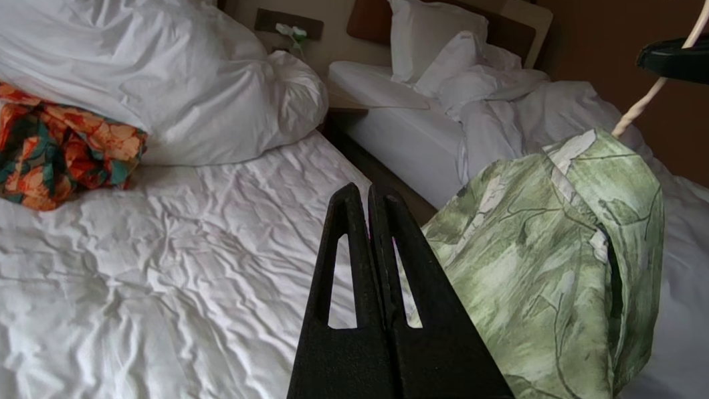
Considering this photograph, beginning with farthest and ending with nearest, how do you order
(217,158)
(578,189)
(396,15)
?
(396,15) → (217,158) → (578,189)

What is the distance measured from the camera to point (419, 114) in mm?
1841

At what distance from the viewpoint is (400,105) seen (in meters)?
1.888

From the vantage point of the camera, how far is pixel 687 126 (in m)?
2.091

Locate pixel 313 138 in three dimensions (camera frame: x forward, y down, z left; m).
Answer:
(1.265, -0.178, 0.124)

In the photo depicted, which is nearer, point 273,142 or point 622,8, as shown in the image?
point 273,142

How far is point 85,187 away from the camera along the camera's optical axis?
2.495 feet

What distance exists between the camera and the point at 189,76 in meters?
0.884

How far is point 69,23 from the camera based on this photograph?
0.779 meters

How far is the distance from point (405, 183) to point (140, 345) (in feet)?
4.762

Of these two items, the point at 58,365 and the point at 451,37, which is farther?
the point at 451,37

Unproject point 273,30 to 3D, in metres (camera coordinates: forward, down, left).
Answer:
(1.966, -0.767, 0.374)

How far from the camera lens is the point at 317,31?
2.096 meters

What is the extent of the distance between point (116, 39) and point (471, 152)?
1.202 metres

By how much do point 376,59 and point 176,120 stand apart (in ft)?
5.526

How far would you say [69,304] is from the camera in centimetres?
55.2

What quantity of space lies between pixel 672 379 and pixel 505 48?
6.929 feet

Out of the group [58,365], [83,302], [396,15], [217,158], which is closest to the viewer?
[58,365]

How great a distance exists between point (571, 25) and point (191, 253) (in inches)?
104.74

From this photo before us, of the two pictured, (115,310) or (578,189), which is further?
(115,310)

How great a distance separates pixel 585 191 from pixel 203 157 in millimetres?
853

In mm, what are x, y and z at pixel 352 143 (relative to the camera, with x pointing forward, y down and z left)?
(2095, -267, 14)

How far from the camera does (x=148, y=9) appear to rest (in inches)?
33.57
